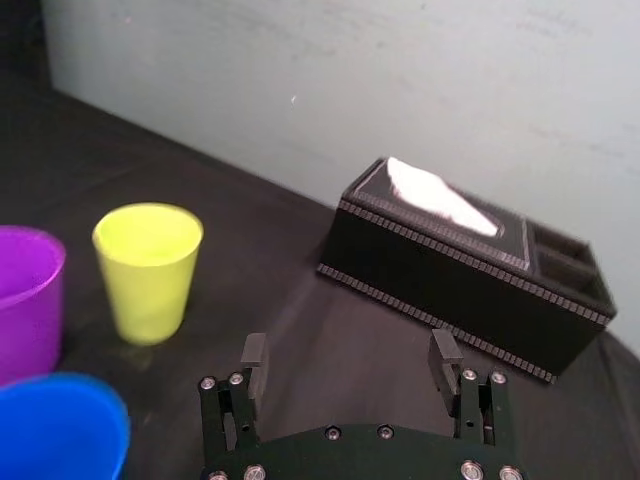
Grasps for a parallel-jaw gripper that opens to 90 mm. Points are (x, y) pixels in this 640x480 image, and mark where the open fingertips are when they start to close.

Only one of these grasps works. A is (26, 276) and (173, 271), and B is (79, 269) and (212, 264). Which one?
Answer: B

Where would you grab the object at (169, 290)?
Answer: [[77, 267], [214, 267]]

